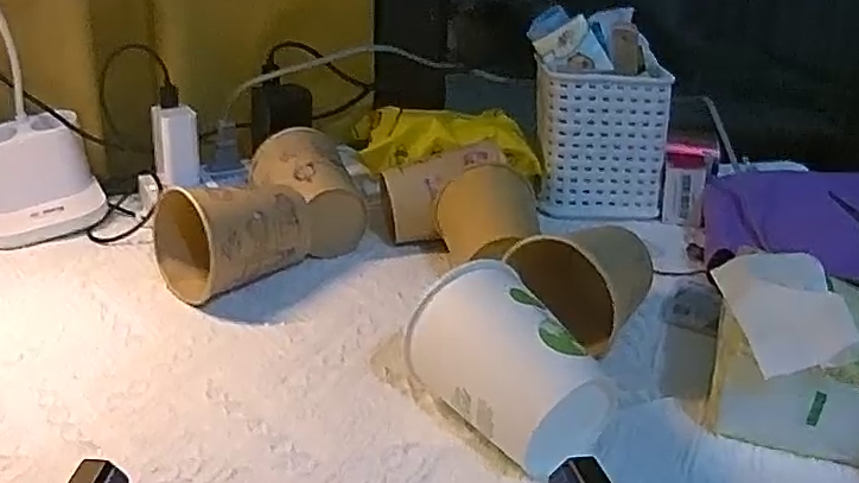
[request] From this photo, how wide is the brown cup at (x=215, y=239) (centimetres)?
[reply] 6.1
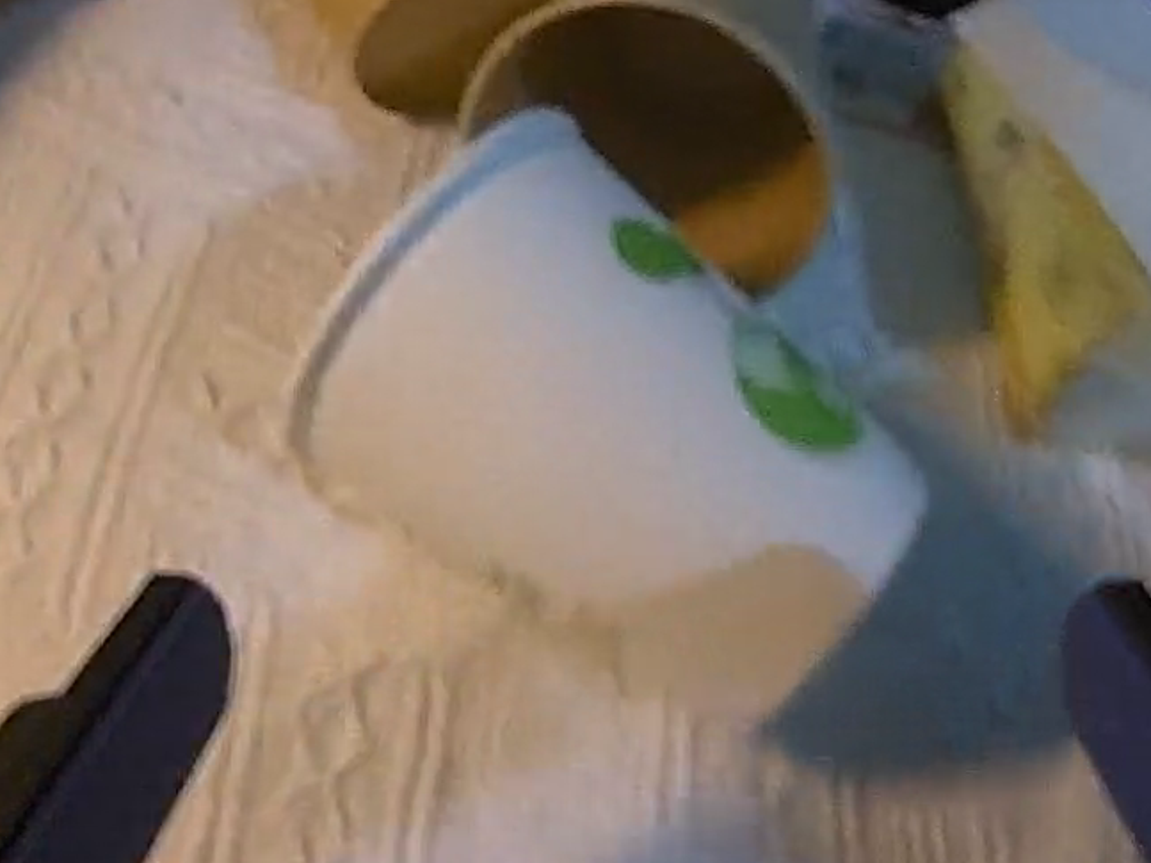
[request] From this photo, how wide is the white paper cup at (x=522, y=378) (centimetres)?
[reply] 5.5
